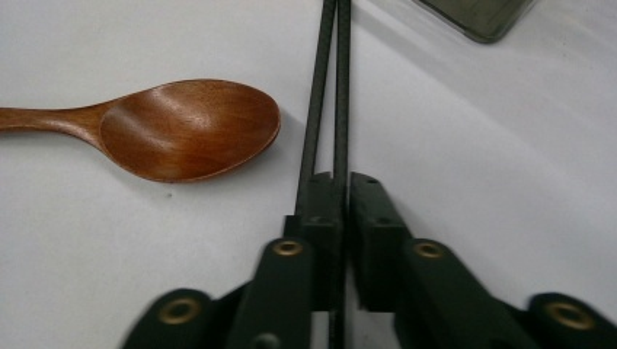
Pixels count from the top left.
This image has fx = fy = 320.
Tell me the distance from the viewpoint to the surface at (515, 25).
14.7 centimetres
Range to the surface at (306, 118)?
11.5 centimetres
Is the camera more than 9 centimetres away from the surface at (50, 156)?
yes
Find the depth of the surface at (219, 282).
10.4 centimetres
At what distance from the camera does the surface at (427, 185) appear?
11.7 centimetres
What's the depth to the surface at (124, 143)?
11.3 centimetres
